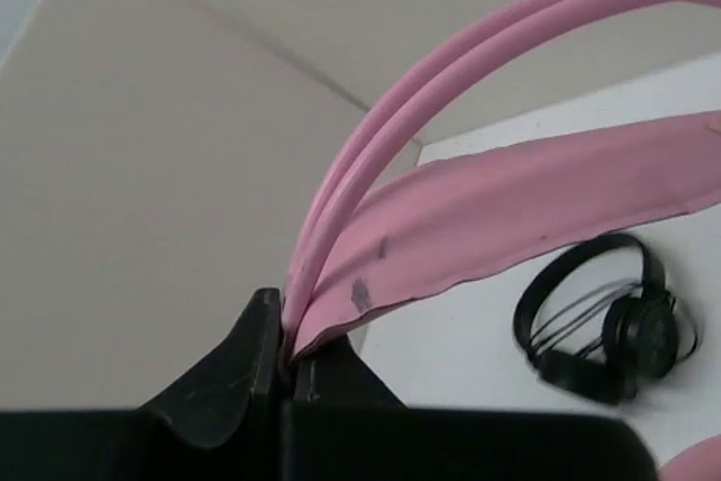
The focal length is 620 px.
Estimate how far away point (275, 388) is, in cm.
9.1
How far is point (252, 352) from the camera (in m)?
0.103
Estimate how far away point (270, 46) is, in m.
0.832
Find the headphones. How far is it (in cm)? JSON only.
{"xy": [640, 334], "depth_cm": 47.9}
